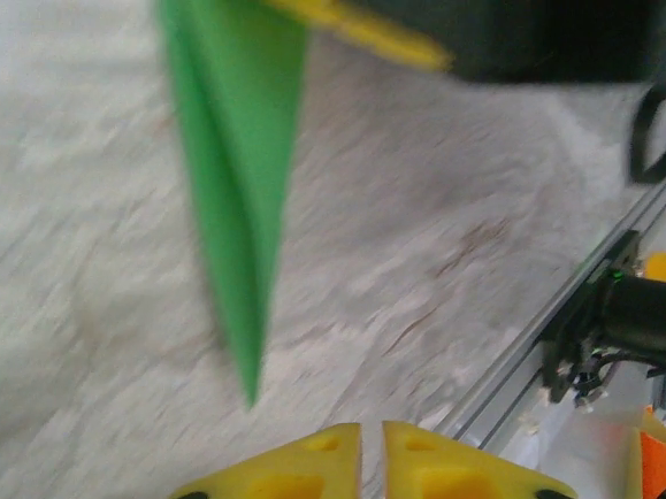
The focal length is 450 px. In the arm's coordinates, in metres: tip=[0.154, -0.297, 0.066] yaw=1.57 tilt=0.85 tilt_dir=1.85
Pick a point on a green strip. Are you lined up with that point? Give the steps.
Green strip: at (236, 52)
Where the gripper would land if lowered straight down: (225, 366)
Gap right in the picture ~ 0.010 m
Gap up in the picture ~ 0.085 m
Picture right, in the arm's axes = (cos(yaw), sin(yaw)) = (cos(1.57), sin(1.57)) = (0.001, 1.000)
Picture up, in the arm's axes = (-sin(yaw), cos(yaw)) = (-1.000, 0.001)
Move = gap right * picture right + gap up * picture up = 0.010 * (0.001, 1.000) + 0.085 * (-1.000, 0.001) = (-0.085, 0.010) m
Goal = tip + move = (0.154, -0.297) + (-0.085, 0.010) = (0.069, -0.287) m
Distance to move = sqrt((-0.085)**2 + 0.010**2) = 0.086 m
Lined up (within 0.02 m)? 0.086 >= 0.02, so no
